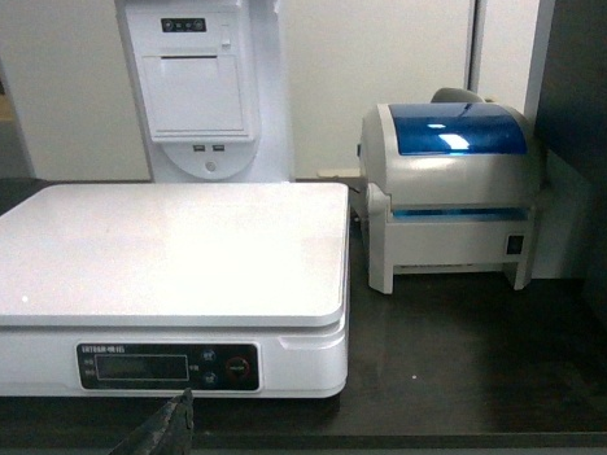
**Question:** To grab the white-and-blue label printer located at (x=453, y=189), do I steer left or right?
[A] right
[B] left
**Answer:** [A] right

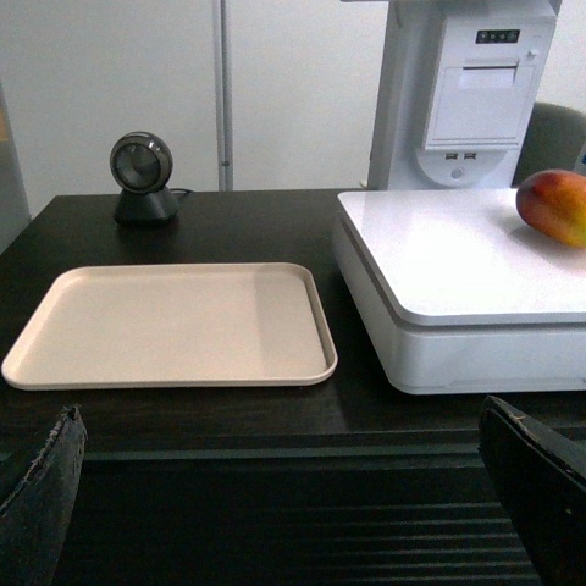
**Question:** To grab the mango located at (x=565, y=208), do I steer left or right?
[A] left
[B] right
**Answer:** [B] right

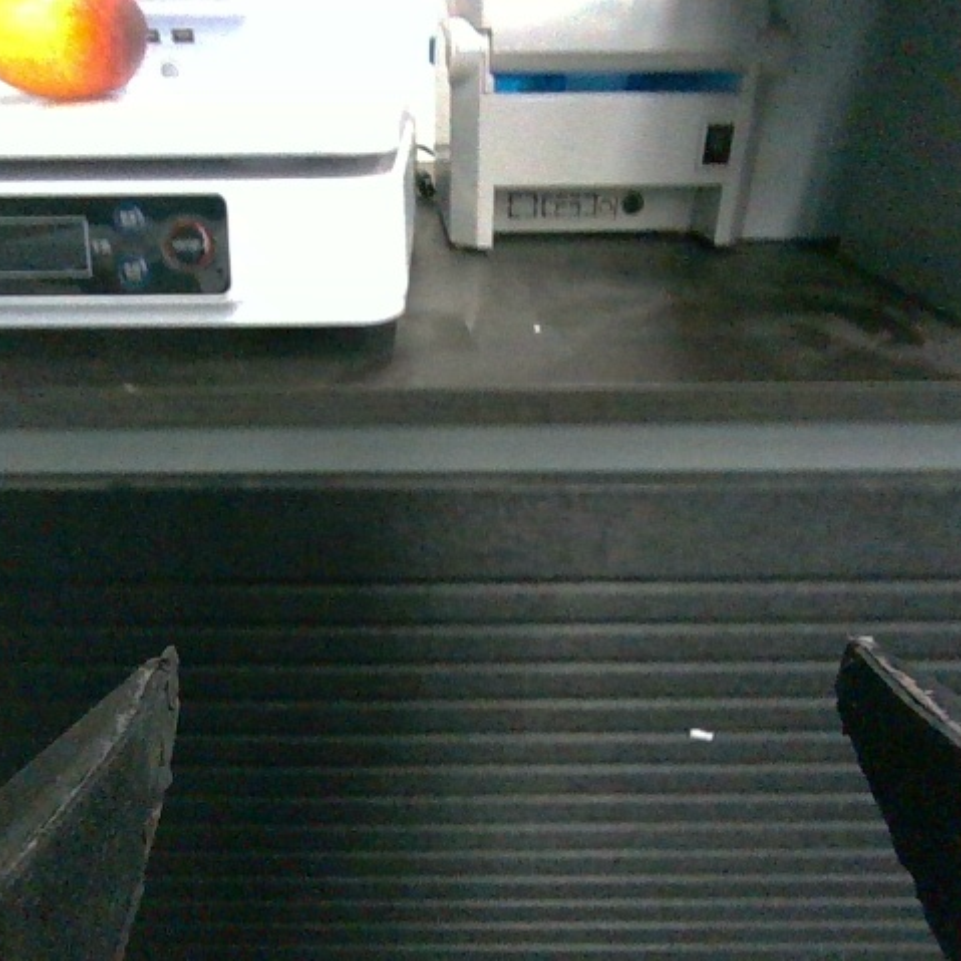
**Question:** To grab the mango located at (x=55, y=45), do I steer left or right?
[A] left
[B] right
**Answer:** [A] left

